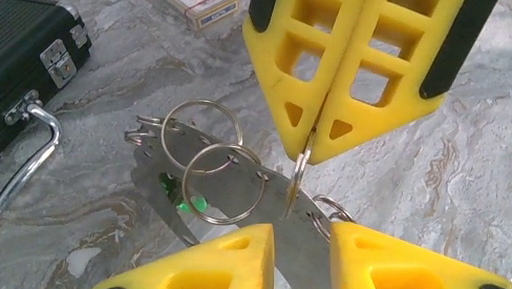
<question>Should the end effector go left or right so it's aligned with the black case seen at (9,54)?</question>
<answer>left</answer>
<question>Advance the TCP 18 cm along its approach direction: would it remain short of the black case? True or false?</question>
<answer>true</answer>
